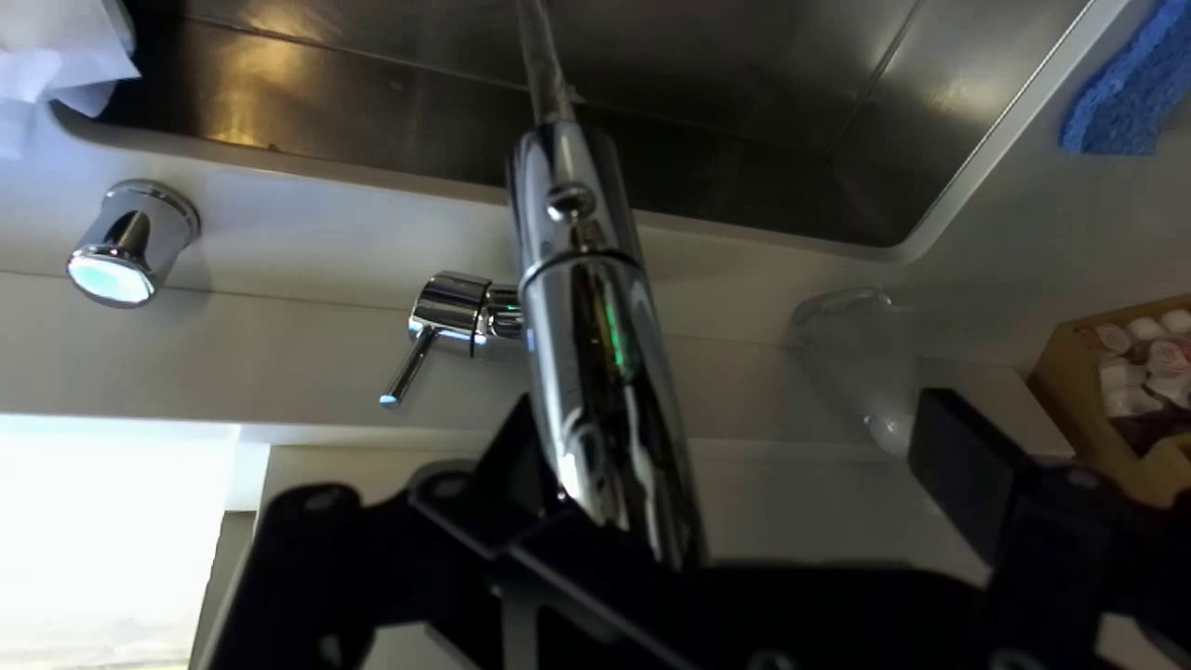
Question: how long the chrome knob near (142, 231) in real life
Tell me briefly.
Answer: Best guess, 2.8 in.

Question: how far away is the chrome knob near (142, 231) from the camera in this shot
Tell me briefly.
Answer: Estimated at 14.2 in.

